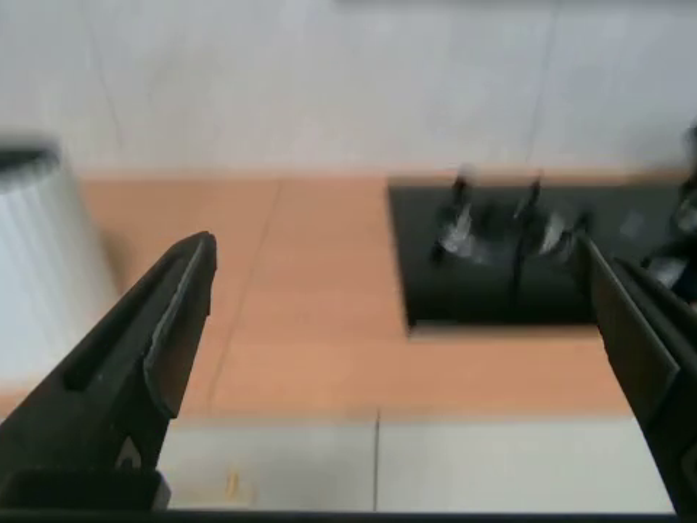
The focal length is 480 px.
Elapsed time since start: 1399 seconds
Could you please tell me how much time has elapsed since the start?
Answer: The elapsed time since the start is 1399 seconds.
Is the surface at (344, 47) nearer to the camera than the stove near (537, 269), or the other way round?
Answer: the stove near (537, 269)
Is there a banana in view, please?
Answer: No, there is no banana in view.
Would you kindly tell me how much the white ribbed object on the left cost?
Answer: I'm sorry, but I can't tell its price from the photo.
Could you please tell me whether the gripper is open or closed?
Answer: The gripper is open, with its two fingers spread well apart.
